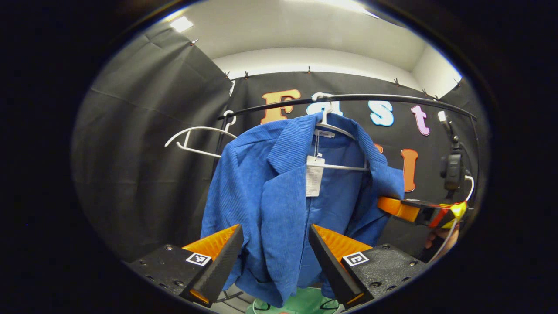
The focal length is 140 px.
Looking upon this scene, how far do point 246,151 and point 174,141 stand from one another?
1.978ft

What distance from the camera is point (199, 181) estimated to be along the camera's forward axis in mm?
748

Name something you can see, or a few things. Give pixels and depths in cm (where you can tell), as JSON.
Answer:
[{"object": "white paper tag", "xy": [314, 181], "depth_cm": 27.4}, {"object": "white plastic hanger", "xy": [324, 123]}, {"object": "black curved metal rail", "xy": [348, 98], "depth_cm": 25.3}, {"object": "blue ribbed corduroy jacket", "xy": [279, 192], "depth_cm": 20.0}]

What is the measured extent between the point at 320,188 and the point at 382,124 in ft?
2.278

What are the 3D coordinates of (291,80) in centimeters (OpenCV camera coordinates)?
(9.4, -65.2, 86.8)

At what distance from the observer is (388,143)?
0.610 meters

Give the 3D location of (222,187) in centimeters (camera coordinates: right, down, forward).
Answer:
(-8.4, 4.8, 19.4)

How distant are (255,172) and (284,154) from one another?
59 mm

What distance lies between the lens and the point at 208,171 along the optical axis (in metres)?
0.834

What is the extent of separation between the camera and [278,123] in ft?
0.811

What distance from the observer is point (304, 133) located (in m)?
0.227

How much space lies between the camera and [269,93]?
2.925ft

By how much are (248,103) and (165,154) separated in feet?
2.249

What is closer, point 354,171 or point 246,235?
point 246,235

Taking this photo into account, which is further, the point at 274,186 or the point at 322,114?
the point at 322,114

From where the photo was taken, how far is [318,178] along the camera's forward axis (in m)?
0.278

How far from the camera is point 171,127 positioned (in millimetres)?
542

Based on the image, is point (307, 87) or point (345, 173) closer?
point (345, 173)
